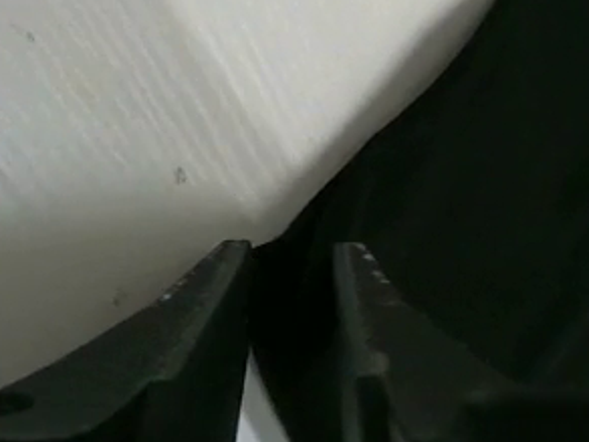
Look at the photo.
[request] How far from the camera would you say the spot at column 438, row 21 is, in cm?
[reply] Approx. 20 cm
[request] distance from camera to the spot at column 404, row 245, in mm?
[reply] Approx. 192 mm
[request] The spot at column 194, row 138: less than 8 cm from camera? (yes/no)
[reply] No
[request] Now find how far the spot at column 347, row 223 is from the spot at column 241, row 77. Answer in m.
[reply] Approx. 0.04 m
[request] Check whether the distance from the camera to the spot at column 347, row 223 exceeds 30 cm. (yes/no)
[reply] No
